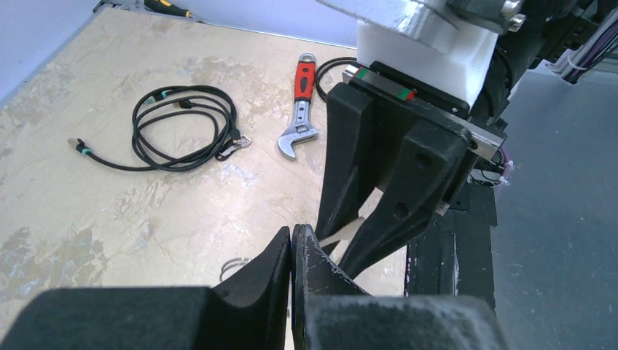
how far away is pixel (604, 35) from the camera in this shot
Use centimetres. 55.1 cm
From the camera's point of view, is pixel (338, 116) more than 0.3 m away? no
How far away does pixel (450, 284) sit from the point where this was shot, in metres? 0.405 m
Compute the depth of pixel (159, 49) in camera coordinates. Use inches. 24.8 in
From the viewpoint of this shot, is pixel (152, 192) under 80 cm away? yes
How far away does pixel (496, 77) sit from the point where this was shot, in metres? 0.156 m
